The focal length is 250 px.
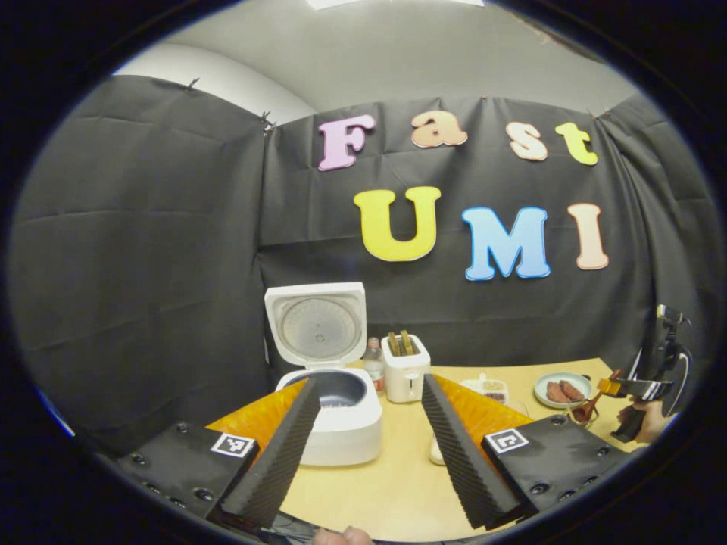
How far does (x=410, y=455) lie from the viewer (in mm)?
409

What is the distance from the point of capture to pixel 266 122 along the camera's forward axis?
1.178m

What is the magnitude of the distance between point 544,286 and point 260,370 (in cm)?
136.6

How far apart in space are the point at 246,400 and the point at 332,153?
56.25 inches

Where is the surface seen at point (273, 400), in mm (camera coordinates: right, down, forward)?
(-49, 78, 108)

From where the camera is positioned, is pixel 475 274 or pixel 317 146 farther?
pixel 317 146

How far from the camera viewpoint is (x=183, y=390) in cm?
63.4

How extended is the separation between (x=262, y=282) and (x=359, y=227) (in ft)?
1.909

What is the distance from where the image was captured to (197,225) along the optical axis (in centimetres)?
82.1

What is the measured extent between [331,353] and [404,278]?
484mm

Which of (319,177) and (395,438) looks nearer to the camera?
(395,438)

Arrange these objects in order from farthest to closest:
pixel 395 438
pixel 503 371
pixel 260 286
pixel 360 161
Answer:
1. pixel 260 286
2. pixel 360 161
3. pixel 503 371
4. pixel 395 438

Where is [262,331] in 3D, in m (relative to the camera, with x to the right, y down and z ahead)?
(-0.502, 0.332, 1.091)

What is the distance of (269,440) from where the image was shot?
0.226 ft

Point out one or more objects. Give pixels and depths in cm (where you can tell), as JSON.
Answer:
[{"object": "rice cooker", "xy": [335, 413], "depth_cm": 38.6}, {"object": "wooden table", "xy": [403, 485]}, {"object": "white toaster", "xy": [405, 369], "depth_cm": 63.6}, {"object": "small bottle", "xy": [374, 364], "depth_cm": 70.8}]

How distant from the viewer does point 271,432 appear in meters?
0.076

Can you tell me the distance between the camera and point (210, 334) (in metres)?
0.828

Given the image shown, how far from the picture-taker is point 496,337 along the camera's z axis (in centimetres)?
86.3
